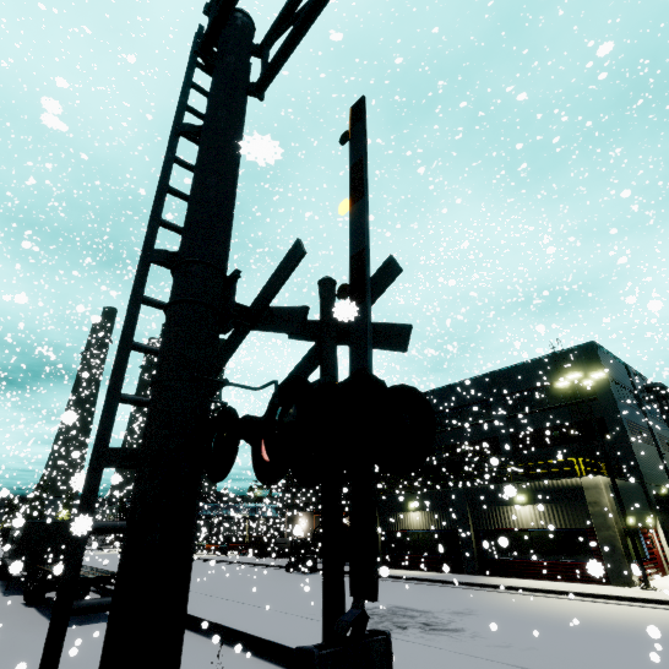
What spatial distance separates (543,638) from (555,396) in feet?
75.5

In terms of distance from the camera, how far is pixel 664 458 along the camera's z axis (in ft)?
104

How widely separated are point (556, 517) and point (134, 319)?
25366mm

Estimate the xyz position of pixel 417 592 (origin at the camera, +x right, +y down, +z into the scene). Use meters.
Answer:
(4.15, 12.99, 20.18)

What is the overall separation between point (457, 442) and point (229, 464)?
115 feet

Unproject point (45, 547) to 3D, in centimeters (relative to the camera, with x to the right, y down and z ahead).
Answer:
(-1828, 1341, 2481)

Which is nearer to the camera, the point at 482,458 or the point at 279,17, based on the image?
the point at 279,17

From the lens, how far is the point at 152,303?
3.67 m

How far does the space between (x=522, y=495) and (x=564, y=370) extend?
12359mm

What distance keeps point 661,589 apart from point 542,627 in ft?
28.7

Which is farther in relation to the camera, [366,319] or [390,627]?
[390,627]

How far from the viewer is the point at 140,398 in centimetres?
331

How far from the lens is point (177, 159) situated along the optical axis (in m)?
4.46

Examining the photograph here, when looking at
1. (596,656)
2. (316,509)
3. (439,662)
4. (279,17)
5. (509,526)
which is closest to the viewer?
(279,17)

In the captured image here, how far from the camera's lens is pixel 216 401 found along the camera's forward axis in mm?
3573

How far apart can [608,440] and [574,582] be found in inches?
444

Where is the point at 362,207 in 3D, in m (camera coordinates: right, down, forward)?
(0.29, -1.37, 4.21)

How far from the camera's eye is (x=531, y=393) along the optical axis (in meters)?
32.8

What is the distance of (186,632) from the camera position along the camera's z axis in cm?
1401

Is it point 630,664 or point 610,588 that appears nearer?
point 630,664

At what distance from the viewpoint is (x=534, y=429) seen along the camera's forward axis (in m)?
31.7

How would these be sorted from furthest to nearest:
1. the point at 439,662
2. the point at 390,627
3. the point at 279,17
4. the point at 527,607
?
the point at 527,607 > the point at 390,627 > the point at 439,662 > the point at 279,17

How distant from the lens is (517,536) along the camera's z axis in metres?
23.4
